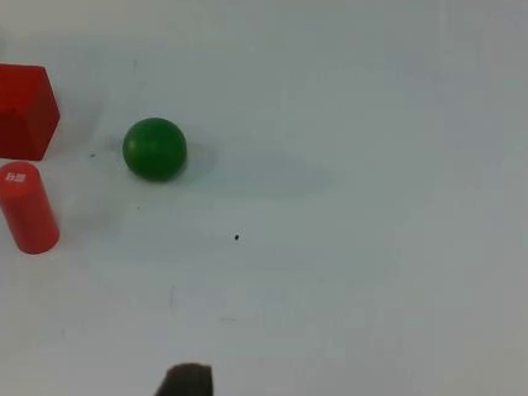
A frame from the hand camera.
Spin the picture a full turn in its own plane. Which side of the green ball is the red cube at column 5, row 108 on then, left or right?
left
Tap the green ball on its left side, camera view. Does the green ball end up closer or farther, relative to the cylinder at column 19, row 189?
farther
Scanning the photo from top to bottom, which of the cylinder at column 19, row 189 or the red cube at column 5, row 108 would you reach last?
the cylinder
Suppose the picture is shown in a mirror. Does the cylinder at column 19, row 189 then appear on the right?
yes
